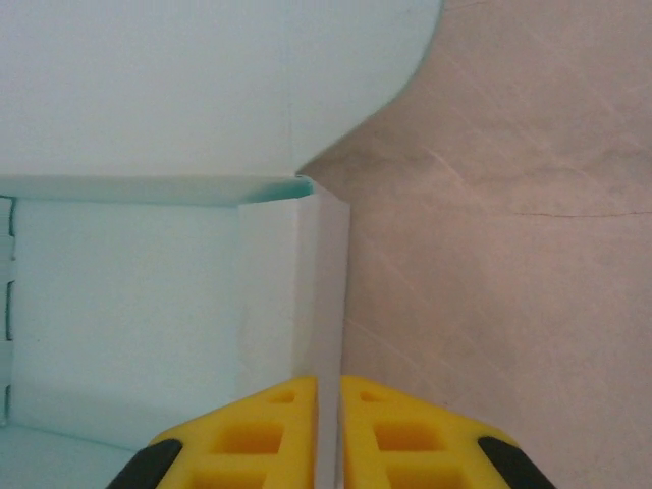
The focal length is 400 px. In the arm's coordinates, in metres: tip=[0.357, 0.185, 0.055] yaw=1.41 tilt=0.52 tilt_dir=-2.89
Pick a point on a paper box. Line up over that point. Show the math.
Paper box: pixel (122, 306)
Spot straight below the gripper: (356, 352)
Error right in the picture ≈ -0.093 m
Error up in the picture ≈ 0.014 m
Picture right, in the arm's axes = (cos(yaw), sin(yaw)) = (cos(1.41), sin(1.41)) = (0.160, 0.987)
Picture up, in the arm's axes = (-sin(yaw), cos(yaw)) = (-0.987, 0.160)
Move = error right · picture right + error up · picture up = -0.093 · (0.160, 0.987) + 0.014 · (-0.987, 0.160) = (-0.029, -0.090) m
Goal = tip + move = (0.357, 0.185) + (-0.029, -0.090) = (0.328, 0.095) m
Length of the move = √((-0.029)² + (-0.090)²) = 0.095 m
Lined up before moving (within 0.02 m)? 0.095 ≥ 0.02, so no
